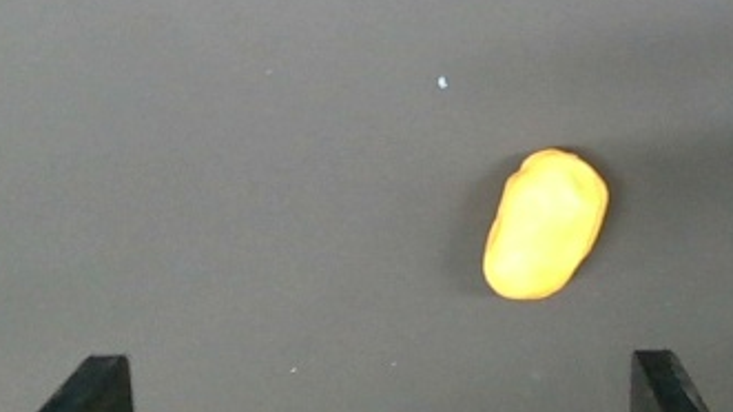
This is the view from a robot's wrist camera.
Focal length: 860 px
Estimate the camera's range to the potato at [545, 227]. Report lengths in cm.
Estimated at 49.1 cm.
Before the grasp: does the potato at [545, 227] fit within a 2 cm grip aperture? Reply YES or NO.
NO
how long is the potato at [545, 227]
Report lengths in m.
About 0.092 m.
